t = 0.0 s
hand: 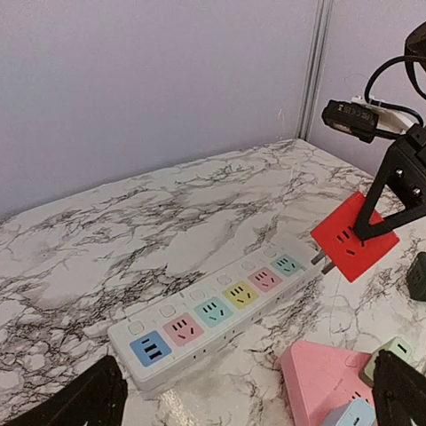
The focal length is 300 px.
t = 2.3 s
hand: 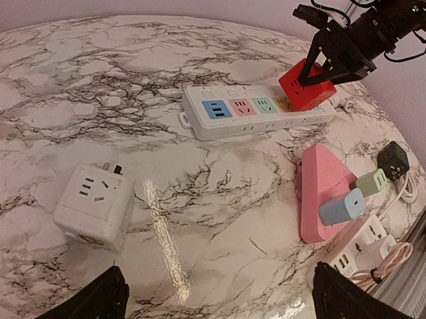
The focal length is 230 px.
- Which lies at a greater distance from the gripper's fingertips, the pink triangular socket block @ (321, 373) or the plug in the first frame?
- The pink triangular socket block
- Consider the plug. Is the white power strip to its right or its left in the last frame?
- Left
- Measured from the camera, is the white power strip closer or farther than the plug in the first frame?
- Farther
